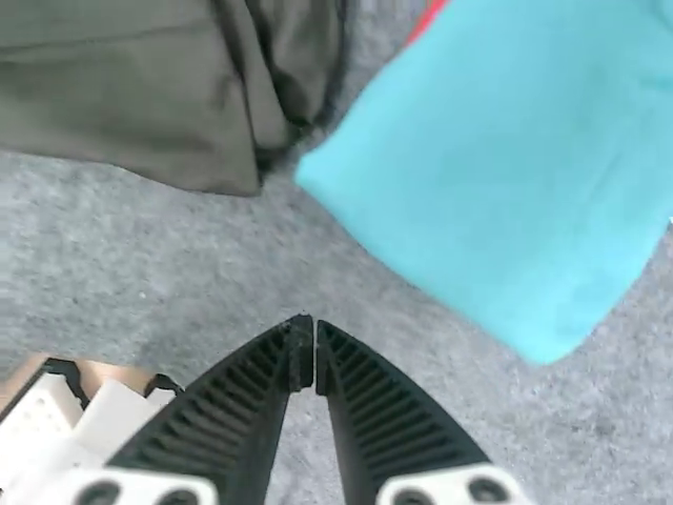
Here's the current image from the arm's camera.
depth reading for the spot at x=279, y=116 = 216 mm
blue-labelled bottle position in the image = not in frame
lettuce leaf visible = no
